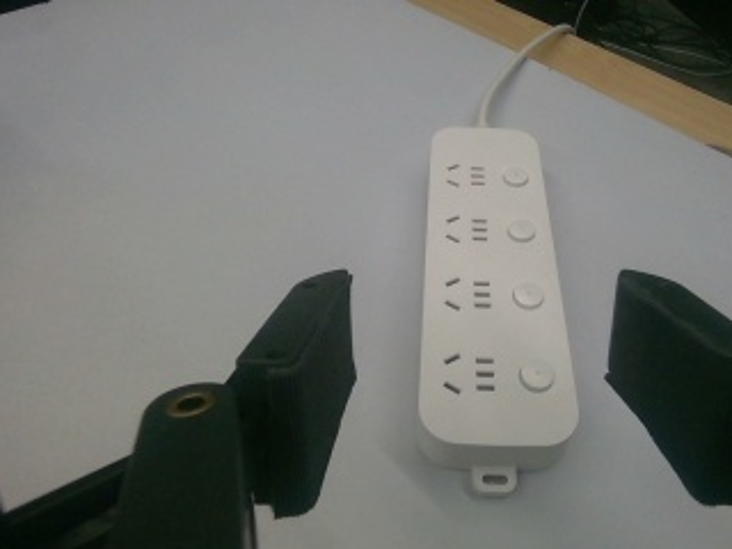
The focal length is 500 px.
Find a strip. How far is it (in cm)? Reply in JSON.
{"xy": [499, 300], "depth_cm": 23.7}
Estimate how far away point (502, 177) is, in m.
0.290
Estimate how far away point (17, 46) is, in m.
0.415
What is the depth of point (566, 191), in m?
0.330
